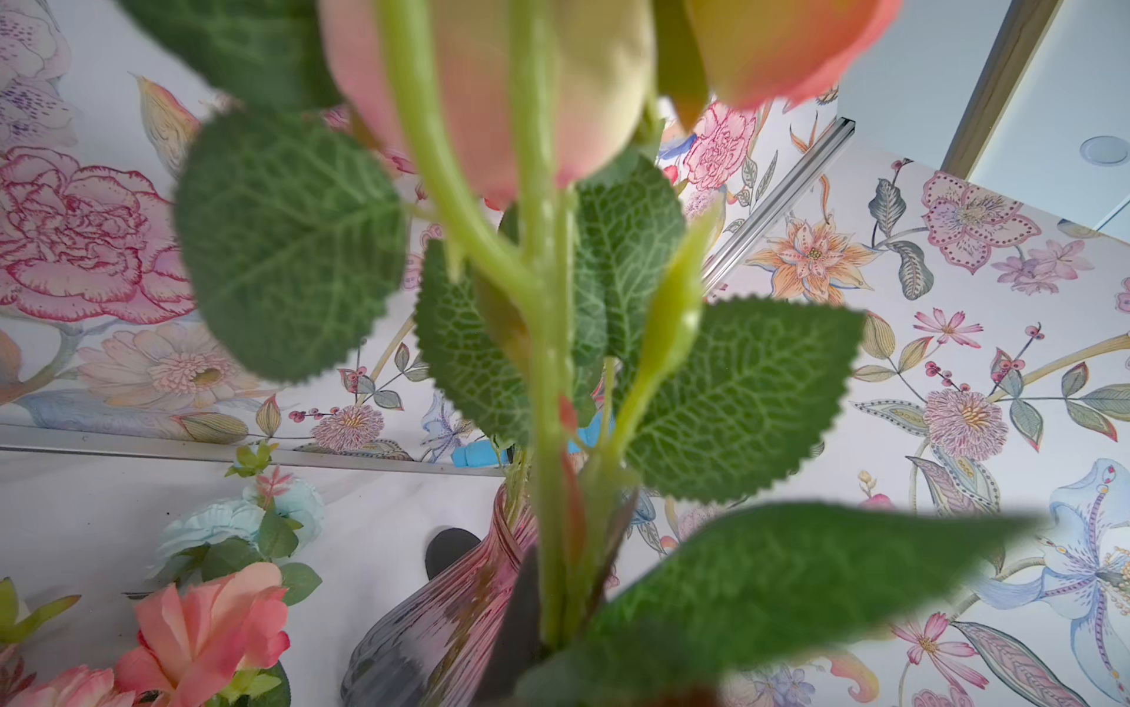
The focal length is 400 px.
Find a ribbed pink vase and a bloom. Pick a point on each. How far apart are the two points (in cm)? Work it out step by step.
Ribbed pink vase: pixel (418, 661), depth ≈ 30.7 cm
Bloom: pixel (100, 254), depth ≈ 29.5 cm
Offset across the image ≈ 37.5 cm
Depth offset = 30.7 - 29.5 = 1.2 cm
Total distance = sqrt(offset across the image^2 + depth offset^2) = sqrt(37.5^2 + 1.2^2) = 37.5 cm
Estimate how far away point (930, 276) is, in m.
0.668
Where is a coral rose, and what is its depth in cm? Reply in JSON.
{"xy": [209, 631], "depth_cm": 22.6}
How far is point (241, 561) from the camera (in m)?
0.300
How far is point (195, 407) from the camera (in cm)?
40.3
